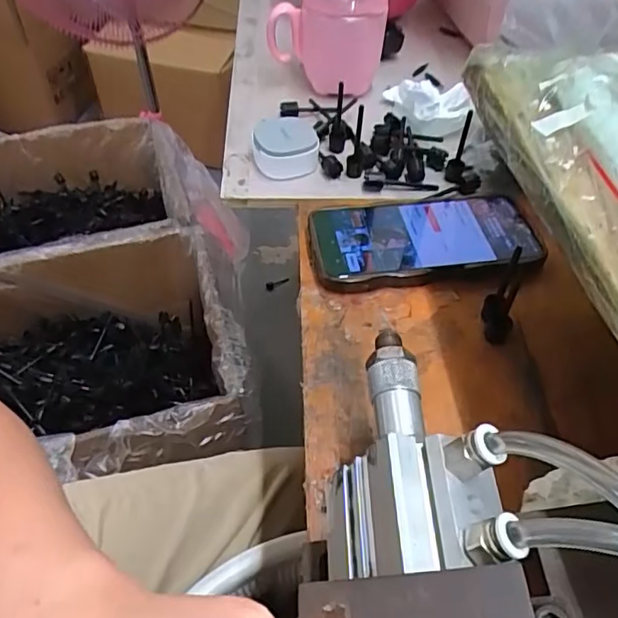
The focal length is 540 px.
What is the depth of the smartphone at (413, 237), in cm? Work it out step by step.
Edges: (310, 263), (543, 243)
Real size parallel to the image plane ≈ 17.3 cm
Size in pixels = √((543 - 310)² + (263 - 243)²) = 234 px
Depth = focal length × real size / size in pixels = 540 × 17.3 / 234 = 39.9 cm
